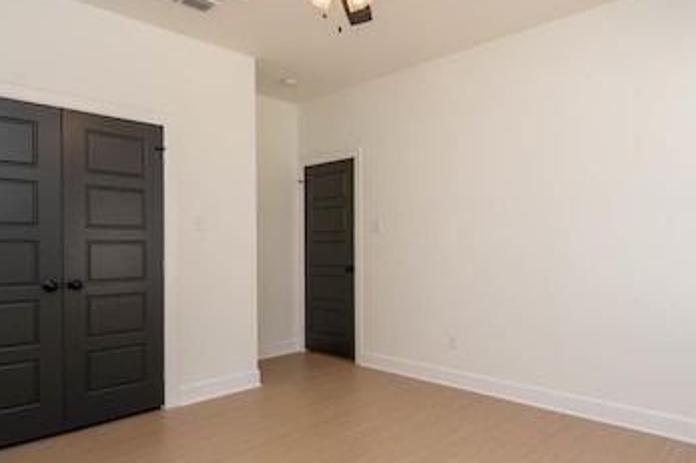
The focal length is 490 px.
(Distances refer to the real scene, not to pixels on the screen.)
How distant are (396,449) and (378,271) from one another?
85.3 inches

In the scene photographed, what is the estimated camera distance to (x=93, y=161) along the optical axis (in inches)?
137

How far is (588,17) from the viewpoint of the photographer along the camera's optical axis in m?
3.55

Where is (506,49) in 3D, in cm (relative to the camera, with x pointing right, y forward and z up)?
(129, 401, 149)

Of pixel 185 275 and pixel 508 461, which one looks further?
pixel 185 275

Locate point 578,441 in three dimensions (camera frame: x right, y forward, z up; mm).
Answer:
(1461, 3170, -1332)

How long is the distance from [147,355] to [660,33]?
4.25m

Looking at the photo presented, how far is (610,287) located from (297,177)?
3.55 m

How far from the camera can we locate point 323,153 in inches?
218

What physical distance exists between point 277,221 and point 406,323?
1929 mm

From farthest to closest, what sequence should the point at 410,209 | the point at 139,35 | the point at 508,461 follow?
the point at 410,209
the point at 139,35
the point at 508,461

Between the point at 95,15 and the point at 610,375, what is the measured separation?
441 cm

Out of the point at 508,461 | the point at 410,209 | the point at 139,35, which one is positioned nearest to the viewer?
the point at 508,461

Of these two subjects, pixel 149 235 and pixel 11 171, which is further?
pixel 149 235

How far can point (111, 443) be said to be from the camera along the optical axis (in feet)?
10.5

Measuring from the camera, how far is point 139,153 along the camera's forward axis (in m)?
3.70

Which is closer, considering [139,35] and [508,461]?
[508,461]

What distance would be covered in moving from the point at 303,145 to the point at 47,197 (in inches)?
119

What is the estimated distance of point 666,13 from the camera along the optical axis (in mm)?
3204

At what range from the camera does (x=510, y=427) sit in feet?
11.2

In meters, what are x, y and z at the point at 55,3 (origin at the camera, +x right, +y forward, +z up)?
(-1.96, 3.26, 1.53)

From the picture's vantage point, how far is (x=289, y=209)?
5.82 m

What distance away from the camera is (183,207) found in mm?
3961
